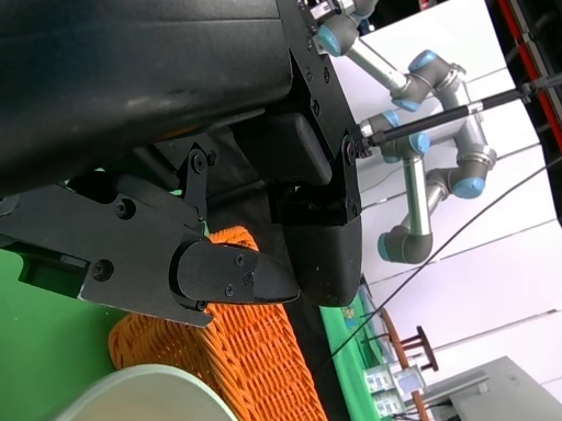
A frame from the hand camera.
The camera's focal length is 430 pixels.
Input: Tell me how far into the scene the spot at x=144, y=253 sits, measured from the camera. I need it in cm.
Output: Roughly 9.9 cm from the viewpoint.
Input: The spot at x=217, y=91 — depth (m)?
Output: The spot at x=217, y=91 sits about 0.077 m away.
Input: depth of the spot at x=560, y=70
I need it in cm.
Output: Its depth is about 352.5 cm.
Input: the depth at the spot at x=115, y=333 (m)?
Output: Estimated at 0.292 m.
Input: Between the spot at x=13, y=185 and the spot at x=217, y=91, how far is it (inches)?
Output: Looks like 1.4 in.
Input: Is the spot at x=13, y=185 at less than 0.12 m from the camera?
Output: Yes
